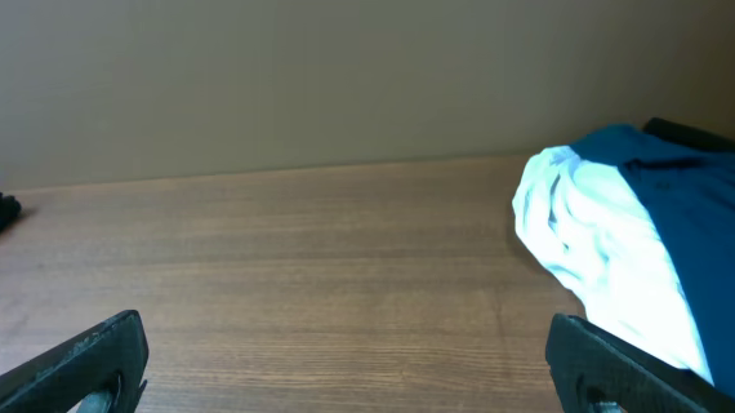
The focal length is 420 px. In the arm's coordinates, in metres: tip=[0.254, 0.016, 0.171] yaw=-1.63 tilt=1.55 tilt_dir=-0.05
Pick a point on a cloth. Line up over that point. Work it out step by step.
Cloth: pixel (584, 227)
Spot straight below the gripper: below the picture
Gap right in the picture ~ 0.197 m
Gap up in the picture ~ 0.265 m
Picture right, in the arm's axes = (cos(yaw), sin(yaw)) = (cos(-1.63), sin(-1.63)) = (-0.059, -0.998)
Picture up, in the arm's axes = (-sin(yaw), cos(yaw)) = (0.998, -0.059)
Move = gap right * picture right + gap up * picture up = 0.197 * (-0.059, -0.998) + 0.265 * (0.998, -0.059) = (0.253, -0.212) m
Target = tip + move = (0.254, 0.016) + (0.253, -0.212) = (0.507, -0.196) m
Length of the move = sqrt(0.253**2 + (-0.212)**2) = 0.330 m
Already lined up (within 0.02 m)? 0.330 >= 0.02, so no
